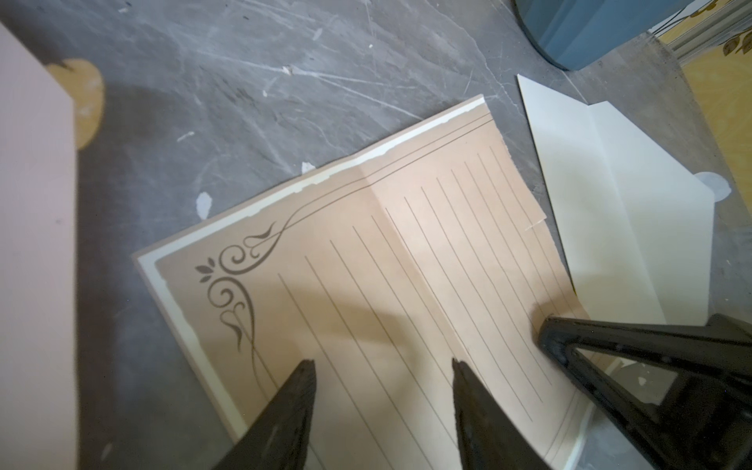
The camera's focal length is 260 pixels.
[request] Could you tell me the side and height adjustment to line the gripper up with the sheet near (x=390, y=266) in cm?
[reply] Just 0.6 centimetres right and 1.5 centimetres up.
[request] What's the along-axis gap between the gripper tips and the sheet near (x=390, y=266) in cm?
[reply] 4.2 centimetres.
